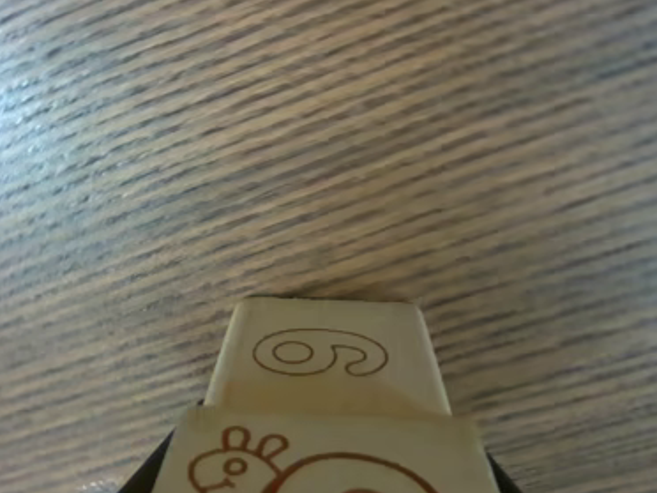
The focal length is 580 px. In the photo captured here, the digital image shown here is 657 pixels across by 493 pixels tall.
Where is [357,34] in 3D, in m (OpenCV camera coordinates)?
(0.004, -0.029, 0.078)

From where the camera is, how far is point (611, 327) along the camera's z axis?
0.310 feet

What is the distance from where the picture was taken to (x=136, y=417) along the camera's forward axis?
0.346 feet

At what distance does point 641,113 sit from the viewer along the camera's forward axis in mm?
81

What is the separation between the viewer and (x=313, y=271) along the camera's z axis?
0.092 meters

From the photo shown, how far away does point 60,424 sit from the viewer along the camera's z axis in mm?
107

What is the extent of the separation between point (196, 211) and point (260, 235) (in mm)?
11

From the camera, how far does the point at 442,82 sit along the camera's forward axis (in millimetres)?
81

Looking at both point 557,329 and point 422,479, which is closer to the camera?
point 422,479

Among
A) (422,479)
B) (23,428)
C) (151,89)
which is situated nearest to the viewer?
(422,479)

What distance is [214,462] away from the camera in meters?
0.062

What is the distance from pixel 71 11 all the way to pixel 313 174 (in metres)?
0.042

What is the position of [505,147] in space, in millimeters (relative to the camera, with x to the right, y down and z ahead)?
(26, -15, 84)

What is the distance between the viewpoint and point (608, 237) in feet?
0.290

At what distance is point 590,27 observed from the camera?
0.078 m

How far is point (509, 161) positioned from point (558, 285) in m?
0.022

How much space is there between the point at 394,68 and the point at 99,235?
54 millimetres

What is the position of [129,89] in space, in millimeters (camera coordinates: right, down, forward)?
(-30, -23, 84)

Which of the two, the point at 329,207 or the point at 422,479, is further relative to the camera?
the point at 329,207

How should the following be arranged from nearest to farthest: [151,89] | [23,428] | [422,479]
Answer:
[422,479] < [151,89] < [23,428]

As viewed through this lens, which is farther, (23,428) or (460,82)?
(23,428)
